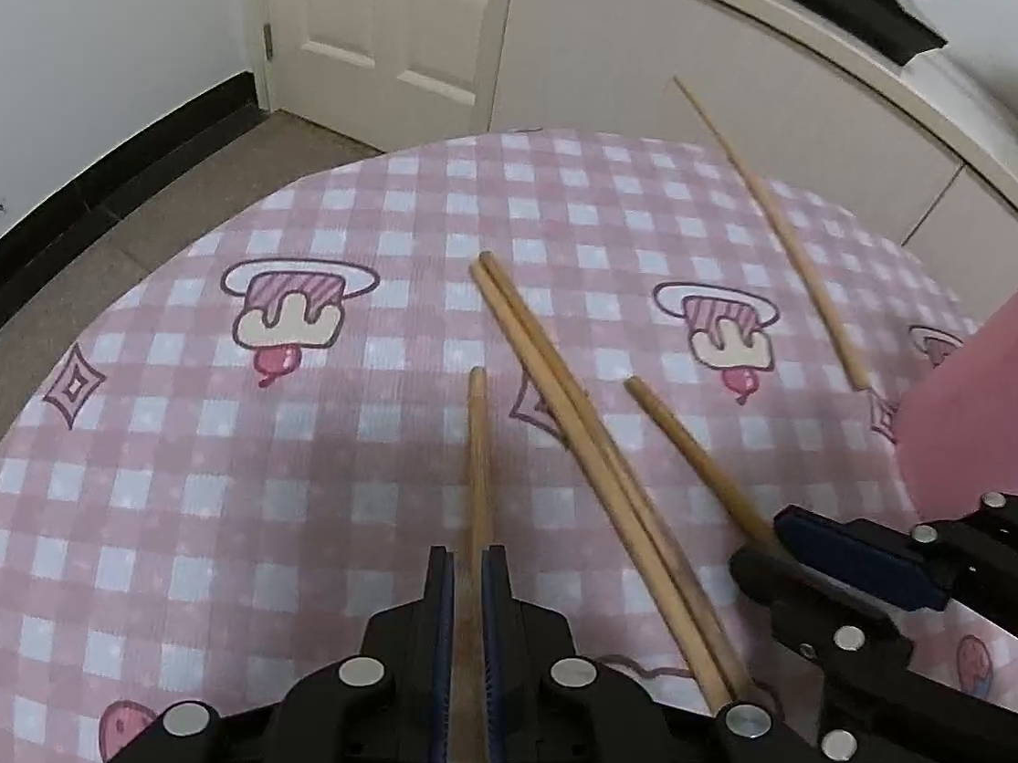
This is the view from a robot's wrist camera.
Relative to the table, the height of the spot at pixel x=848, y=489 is 0.0 in.
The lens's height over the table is 5.5 in.
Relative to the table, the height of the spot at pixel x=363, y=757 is 2.3 in.
